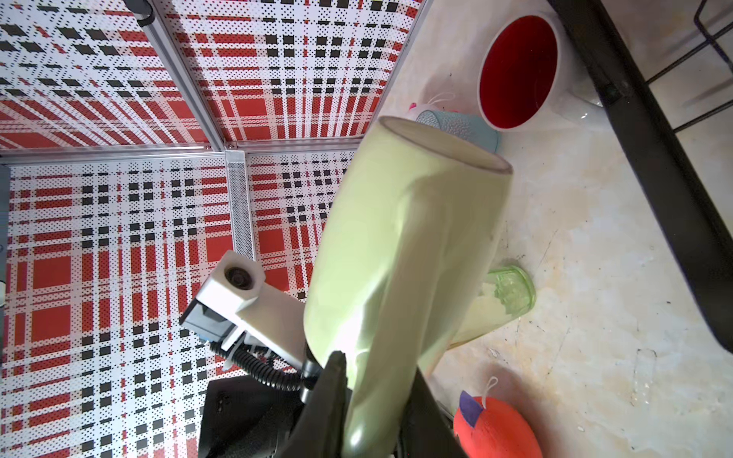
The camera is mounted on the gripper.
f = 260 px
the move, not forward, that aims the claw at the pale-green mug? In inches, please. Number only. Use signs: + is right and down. 0.1, -1.3
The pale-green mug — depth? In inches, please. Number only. 2.8
